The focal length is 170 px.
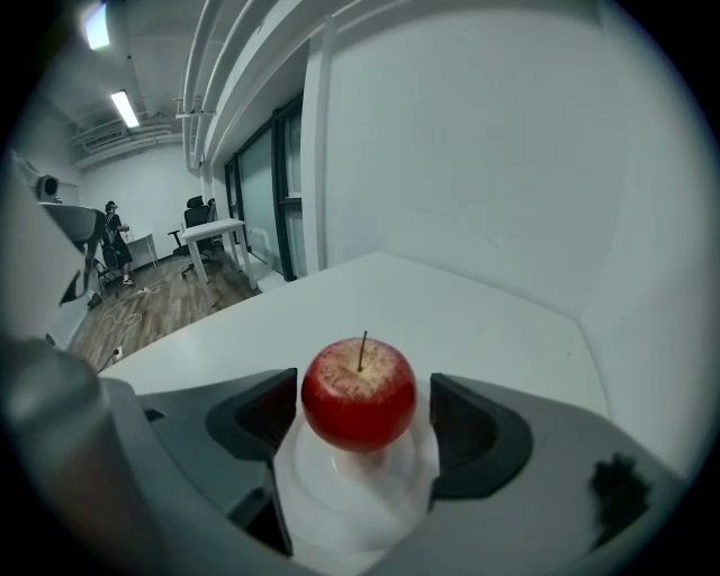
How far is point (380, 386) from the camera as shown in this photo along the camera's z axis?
0.231 feet

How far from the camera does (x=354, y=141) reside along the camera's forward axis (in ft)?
1.578

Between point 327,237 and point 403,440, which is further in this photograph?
point 327,237

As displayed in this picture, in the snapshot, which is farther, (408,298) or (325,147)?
(325,147)

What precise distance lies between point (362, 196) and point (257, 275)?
203.1 cm

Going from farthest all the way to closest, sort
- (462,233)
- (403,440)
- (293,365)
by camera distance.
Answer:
(462,233) > (293,365) > (403,440)

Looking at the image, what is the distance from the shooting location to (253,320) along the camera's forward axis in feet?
0.784

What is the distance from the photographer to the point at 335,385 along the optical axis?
70 mm

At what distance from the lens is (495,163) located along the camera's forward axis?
0.900ft

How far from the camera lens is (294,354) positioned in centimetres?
19.1

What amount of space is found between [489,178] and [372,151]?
0.358 m

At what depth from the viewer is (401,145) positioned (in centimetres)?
39.8

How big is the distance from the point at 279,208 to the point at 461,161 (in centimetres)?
157.4

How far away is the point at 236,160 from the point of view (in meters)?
1.959

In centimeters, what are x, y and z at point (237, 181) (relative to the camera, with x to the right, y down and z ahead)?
(-202.5, -172.1, 213.2)

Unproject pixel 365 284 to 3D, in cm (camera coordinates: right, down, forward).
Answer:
(0.6, -0.7, 35.9)

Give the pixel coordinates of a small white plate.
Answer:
(361, 505)

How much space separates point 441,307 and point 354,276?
0.200 m
